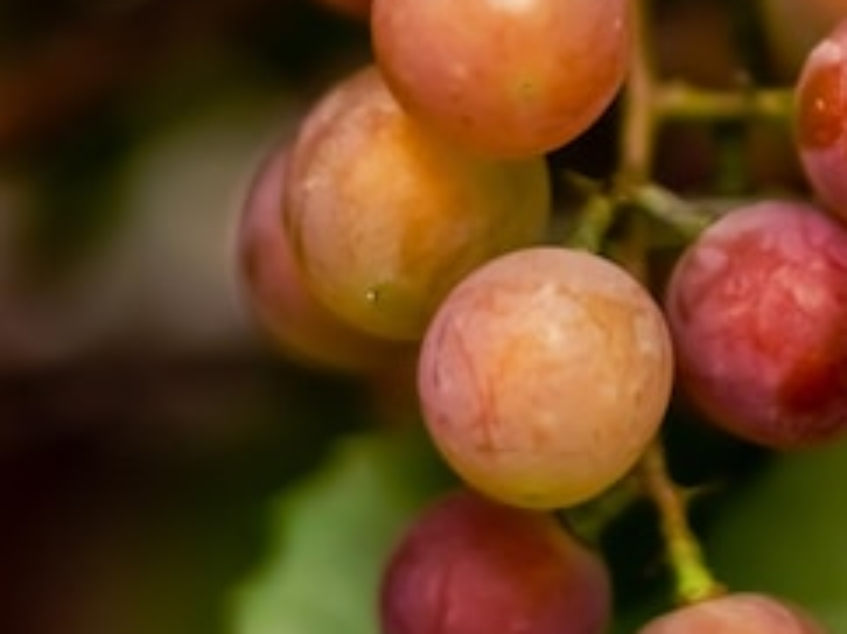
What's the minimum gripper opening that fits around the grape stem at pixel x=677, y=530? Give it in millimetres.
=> 2 millimetres
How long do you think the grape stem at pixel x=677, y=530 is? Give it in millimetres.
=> 11 millimetres
